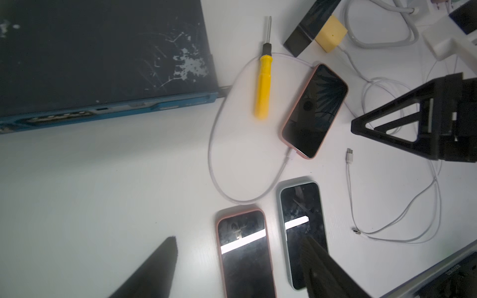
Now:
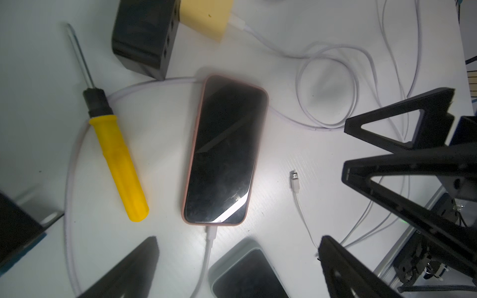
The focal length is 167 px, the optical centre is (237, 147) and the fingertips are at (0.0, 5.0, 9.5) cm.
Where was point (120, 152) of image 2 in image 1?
[268, 76]
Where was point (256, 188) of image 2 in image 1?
[324, 145]
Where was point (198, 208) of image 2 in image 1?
[291, 132]
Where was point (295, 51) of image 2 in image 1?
[366, 76]
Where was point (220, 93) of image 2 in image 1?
[323, 76]
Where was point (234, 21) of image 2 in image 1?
[341, 44]
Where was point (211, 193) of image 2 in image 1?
[300, 128]
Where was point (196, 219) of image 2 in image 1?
[286, 139]
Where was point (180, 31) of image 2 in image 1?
[311, 41]
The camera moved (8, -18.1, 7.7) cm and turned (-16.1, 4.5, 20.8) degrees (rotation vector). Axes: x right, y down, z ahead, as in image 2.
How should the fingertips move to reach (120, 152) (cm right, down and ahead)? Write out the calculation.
Same point in image 1: (268, 76)
Lens distortion: small
With the camera's turn undone = (268, 76) rotated by (16.1, -4.5, -20.8) degrees = (218, 7)
Parallax in y = 7 − 152 = -145 px
Pixels from centre = 7 − 147 = -140 px
Depth = (focal length × move down − pixels from centre × move ahead) / parallax = (167 × (-18.1) − (-140) × 7.7) / (-145) = (-3022.7 − (-1078)) / (-145) = -1944.7 / (-145) = 13.4 cm
Right of the camera = (x − centre x) × depth / focal length = (120 − 237) × 13.4 / 167 = -9.4 cm
Down from the camera = (y − centre y) × depth / focal length = (152 − 147) × 13.4 / 167 = 0.4 cm
Offset = (right, down, depth) − fingertips = (-9.4, 0.4, 13.4) − (0.0, 5.0, 9.5) = (-9.4, -4.6, 3.9) cm
Would the fingertips close on that exact spot? no
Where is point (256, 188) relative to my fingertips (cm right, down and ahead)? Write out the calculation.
Same point in image 1: (324, 145)
Lens distortion: small
With the camera's turn undone = (324, 145) rotated by (16.1, -4.5, -20.8) degrees = (298, 68)
Parallax in y = 68 − 188 = -120 px
Pixels from centre = 68 − 147 = -79 px
Depth = (focal length × move down − pixels from centre × move ahead) / parallax = (167 × (-18.1) − (-79) × 7.7) / (-120) = (-3022.7 − (-608.3)) / (-120) = -2414.4 / (-120) = 20.1 cm
Right of the camera ≈ 2.2 cm
Down from the camera ≈ 4.6 cm
Offset = (right, down, depth) − fingertips = (2.2, 4.6, 20.1) − (0.0, 5.0, 9.5) = (2.2, -0.4, 10.6) cm
Would the fingertips close on that exact spot? no
